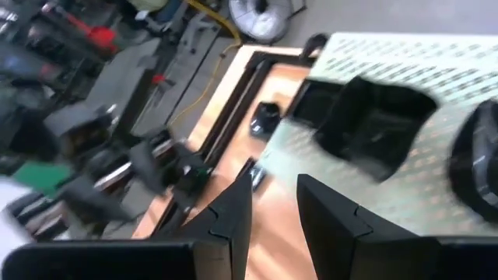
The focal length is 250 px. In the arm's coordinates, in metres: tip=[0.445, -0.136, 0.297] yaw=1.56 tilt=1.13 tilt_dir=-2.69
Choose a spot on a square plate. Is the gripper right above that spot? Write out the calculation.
Square plate: pixel (373, 121)
Where the gripper would land: (401, 241)
Gap right in the picture ≈ 0.011 m, ignoring height (the point only appears left of the landing spot because of the viewpoint)
Gap up in the picture ≈ 0.110 m
Picture right, in the arm's axes = (cos(yaw), sin(yaw)) = (cos(1.56), sin(1.56)) = (0.011, 1.000)
Picture up, in the arm's axes = (-sin(yaw), cos(yaw)) = (-1.000, 0.011)
Move = gap right × picture right + gap up × picture up = 0.011 × (0.011, 1.000) + 0.110 × (-1.000, 0.011) = (-0.110, 0.012) m
Target = tip + move = (0.445, -0.136) + (-0.110, 0.012) = (0.335, -0.124) m
Length of the move = √((-0.110)² + 0.012²) = 0.111 m
Lined up (within 0.02 m)? 0.111 ≥ 0.02, so no
